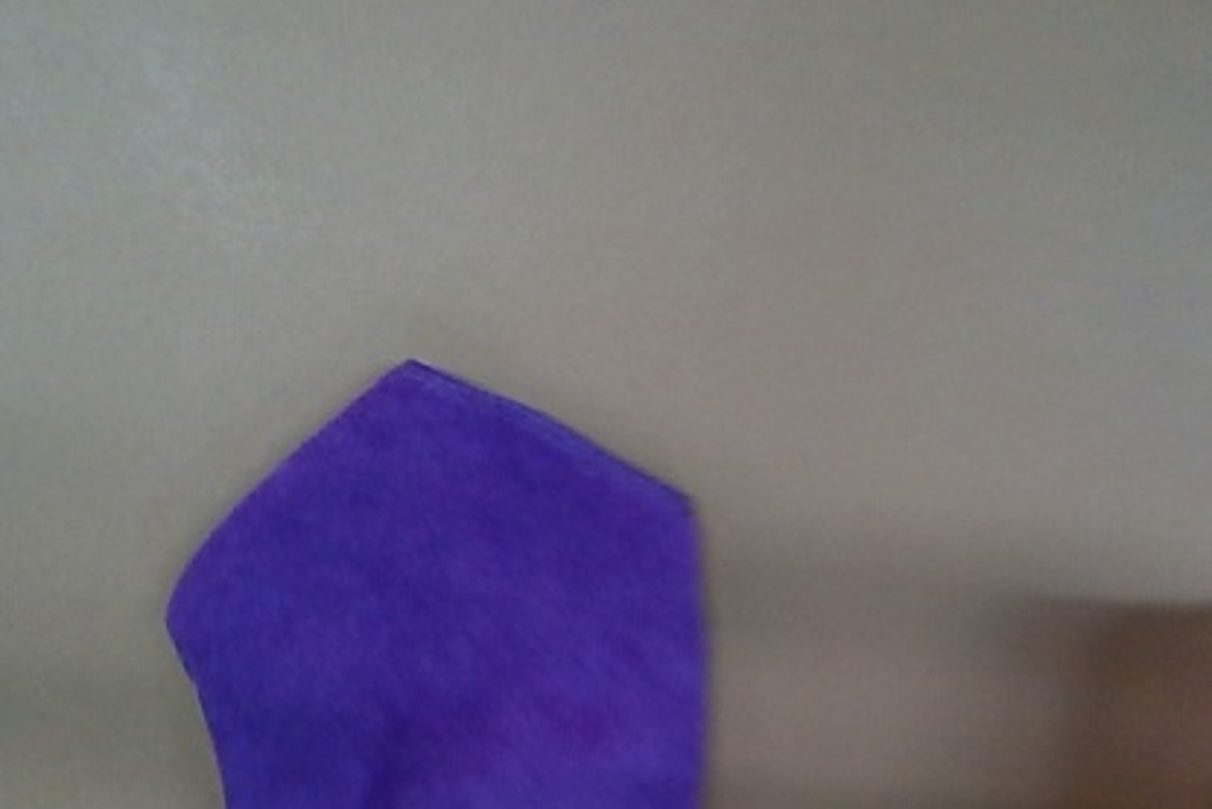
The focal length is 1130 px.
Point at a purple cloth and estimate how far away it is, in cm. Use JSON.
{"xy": [439, 623], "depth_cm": 33.1}
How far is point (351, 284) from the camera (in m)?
0.320
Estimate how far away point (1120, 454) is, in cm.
32.9
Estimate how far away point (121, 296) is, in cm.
32.1
